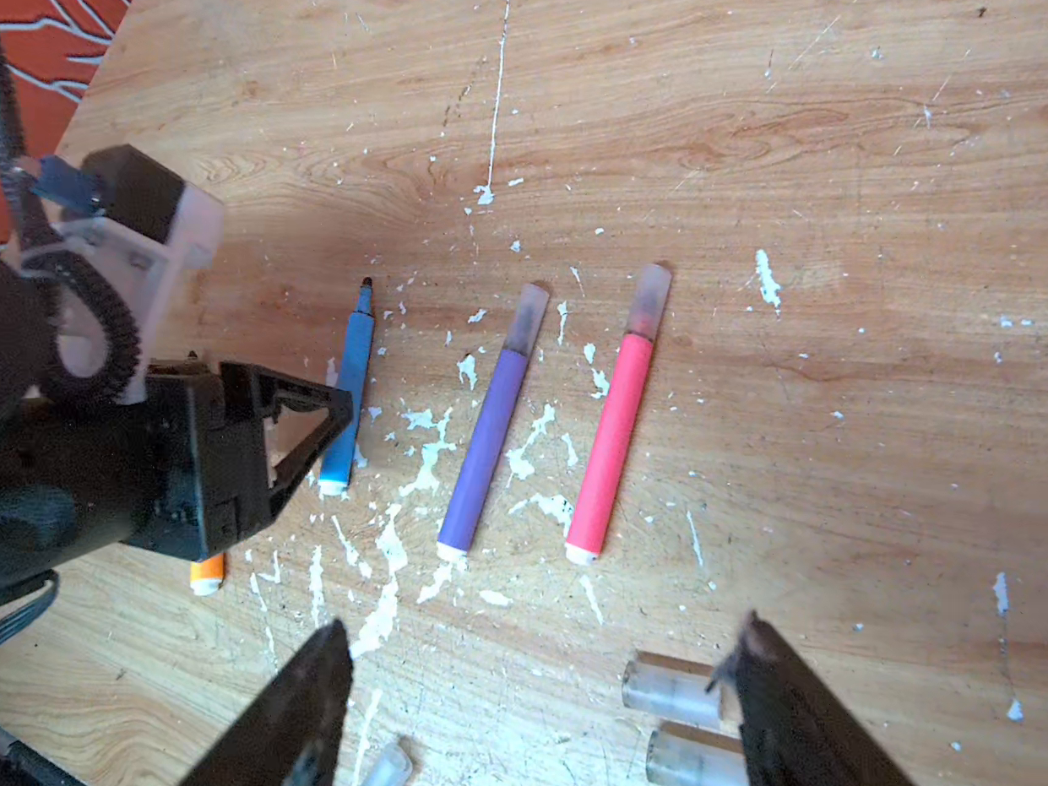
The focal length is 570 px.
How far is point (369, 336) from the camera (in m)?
0.34
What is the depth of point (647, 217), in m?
0.30
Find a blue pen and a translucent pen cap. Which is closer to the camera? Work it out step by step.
Blue pen: pixel (361, 324), depth ≈ 34.2 cm
Translucent pen cap: pixel (648, 303), depth ≈ 27.3 cm
Depths: 27.3 < 34.2
Answer: translucent pen cap
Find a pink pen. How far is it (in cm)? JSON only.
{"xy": [592, 514], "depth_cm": 24.7}
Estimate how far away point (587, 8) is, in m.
0.38
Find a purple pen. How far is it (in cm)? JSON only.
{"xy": [485, 447], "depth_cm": 27.6}
